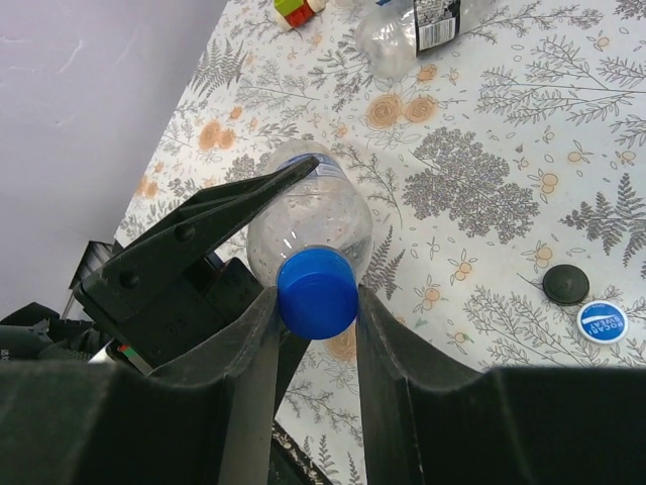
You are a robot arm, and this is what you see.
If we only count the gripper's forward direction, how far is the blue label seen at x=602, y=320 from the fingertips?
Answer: about 2.0 inches
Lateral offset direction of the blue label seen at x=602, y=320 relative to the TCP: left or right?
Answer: right
